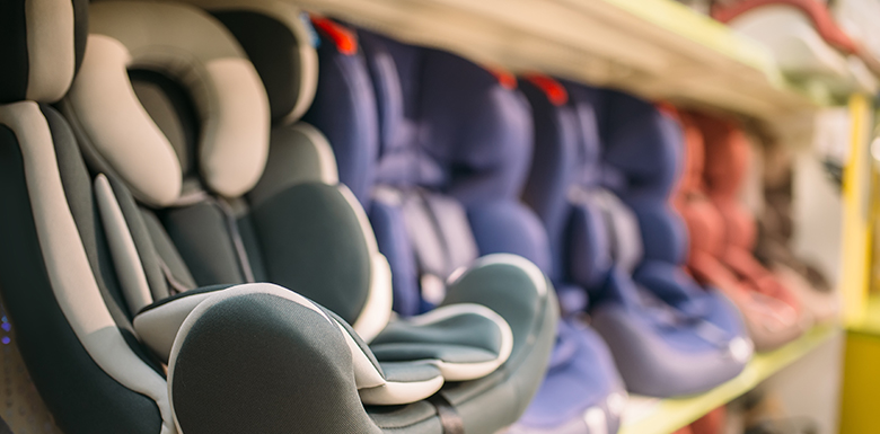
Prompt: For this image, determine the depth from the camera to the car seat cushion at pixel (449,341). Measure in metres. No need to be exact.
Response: 0.96 m.

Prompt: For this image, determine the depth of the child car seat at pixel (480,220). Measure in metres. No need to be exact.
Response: 1.34 m.

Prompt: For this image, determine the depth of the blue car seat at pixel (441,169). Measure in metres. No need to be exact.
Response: 1.35 m.

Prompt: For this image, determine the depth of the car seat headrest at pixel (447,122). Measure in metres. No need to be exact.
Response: 1.33 m.

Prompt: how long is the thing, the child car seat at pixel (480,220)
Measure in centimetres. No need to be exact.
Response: 71 cm.

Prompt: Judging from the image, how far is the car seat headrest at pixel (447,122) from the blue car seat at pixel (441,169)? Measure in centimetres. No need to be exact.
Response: 8 cm.

